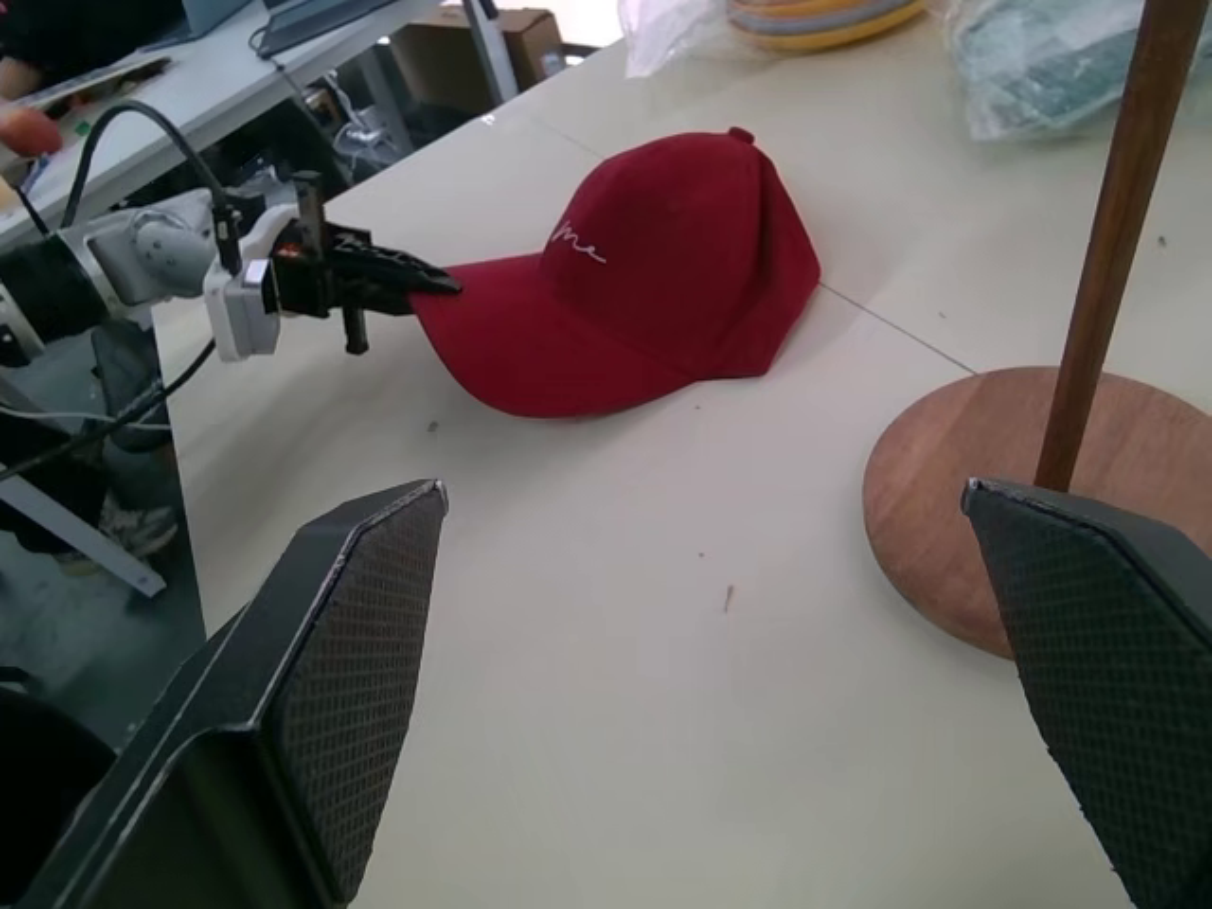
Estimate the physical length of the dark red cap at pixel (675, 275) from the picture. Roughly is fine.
Roughly 21 centimetres.
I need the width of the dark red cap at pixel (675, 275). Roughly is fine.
The dark red cap at pixel (675, 275): about 12 centimetres.
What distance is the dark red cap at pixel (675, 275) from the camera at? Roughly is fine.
The dark red cap at pixel (675, 275) sits about 40 centimetres away.
